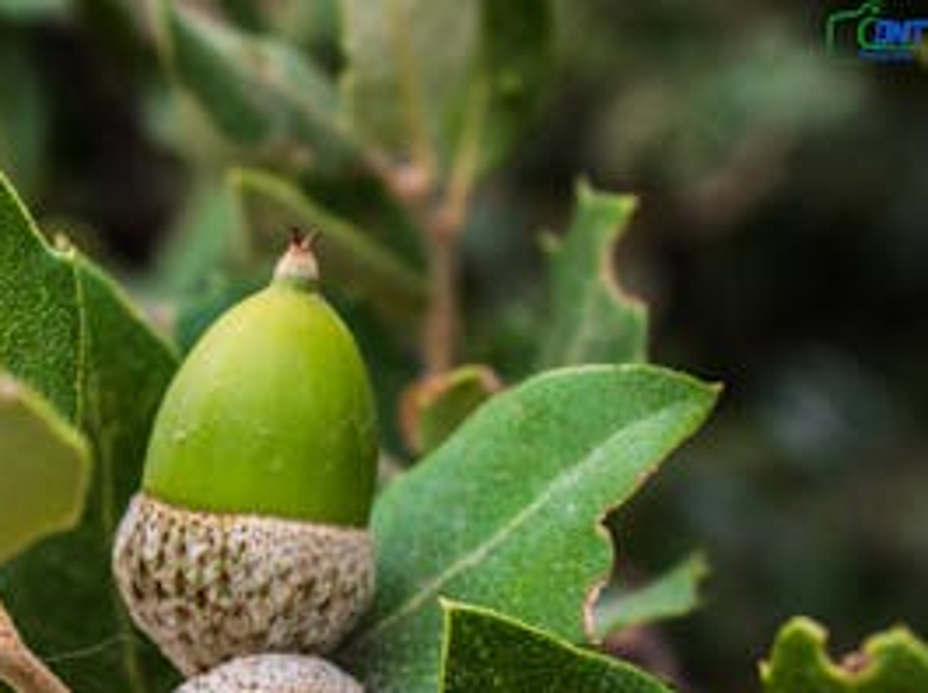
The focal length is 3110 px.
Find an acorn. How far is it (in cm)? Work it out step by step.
Position in the image: (257, 484)
Opposite edges: (218, 663), (306, 246)
Size in pixels = sqrt((306 - 218)^2 + (663 - 246)^2) = 426 px
Real size ≈ 2.7 cm
Distance = focal length * real size / size in pixels = 3110 * 2.7 / 426 = 19.7 cm
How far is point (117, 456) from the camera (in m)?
0.213
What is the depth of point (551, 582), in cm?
19.4
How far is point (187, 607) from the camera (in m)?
0.196
